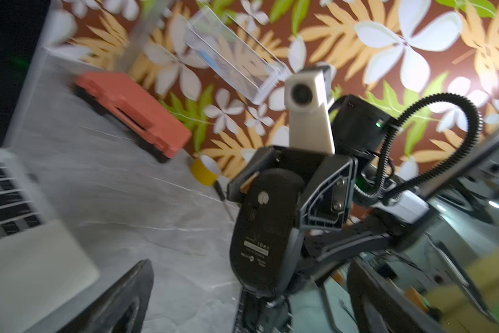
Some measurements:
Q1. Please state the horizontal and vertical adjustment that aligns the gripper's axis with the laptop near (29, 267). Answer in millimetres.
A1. In the tool frame, pointing the fingers straight at the laptop near (29, 267) calls for a shift of 244mm to the left and 113mm down.

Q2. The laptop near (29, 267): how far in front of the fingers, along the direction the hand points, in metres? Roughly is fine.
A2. Roughly 0.08m.

